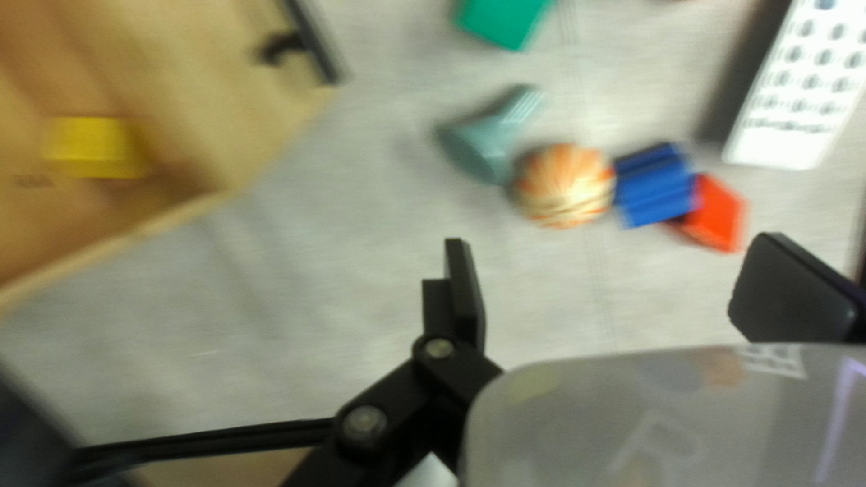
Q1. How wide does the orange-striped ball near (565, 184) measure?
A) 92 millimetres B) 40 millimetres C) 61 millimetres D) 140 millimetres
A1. C

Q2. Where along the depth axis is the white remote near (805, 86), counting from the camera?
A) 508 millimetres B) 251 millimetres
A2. B

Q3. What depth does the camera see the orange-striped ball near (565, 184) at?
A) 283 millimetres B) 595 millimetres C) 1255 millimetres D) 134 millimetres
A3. A

